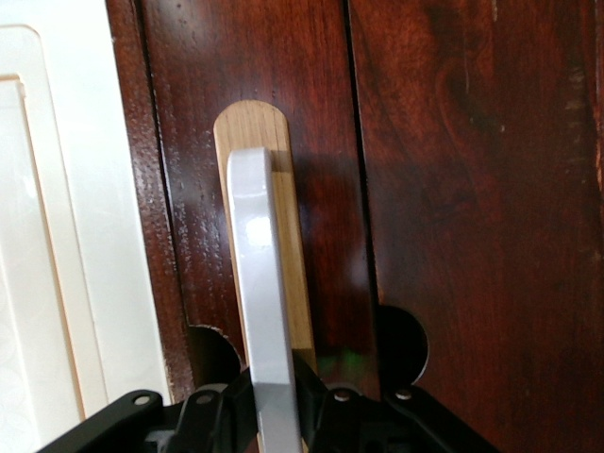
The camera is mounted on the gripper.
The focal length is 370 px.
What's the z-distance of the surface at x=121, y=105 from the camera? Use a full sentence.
Relative to the camera, the surface at x=121, y=105 sits at a depth of 6 in.
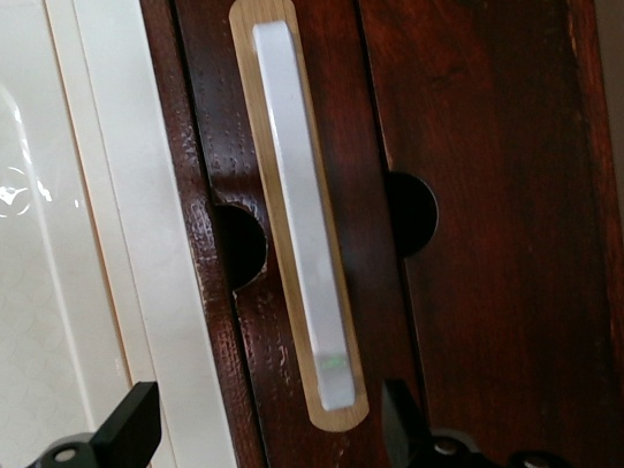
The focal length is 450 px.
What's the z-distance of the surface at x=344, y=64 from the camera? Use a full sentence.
Relative to the camera, the surface at x=344, y=64 sits at a depth of 8 in.
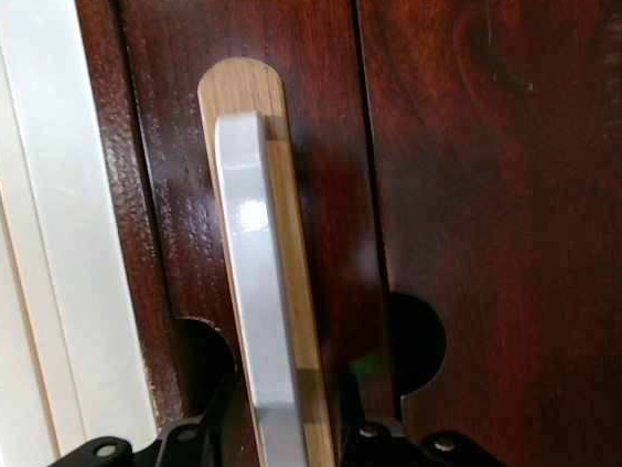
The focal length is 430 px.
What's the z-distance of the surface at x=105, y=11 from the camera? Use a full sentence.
Relative to the camera, the surface at x=105, y=11 sits at a depth of 6 in.
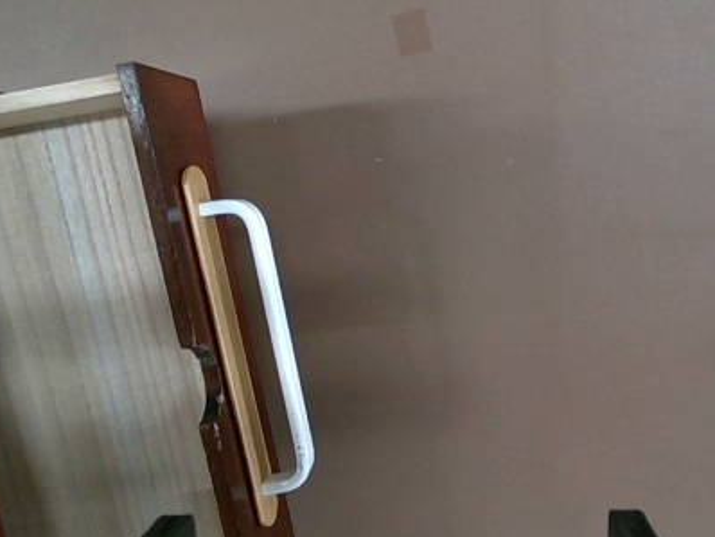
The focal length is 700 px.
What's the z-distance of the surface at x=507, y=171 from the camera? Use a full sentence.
Relative to the camera, the surface at x=507, y=171 sits at a depth of 19 in.
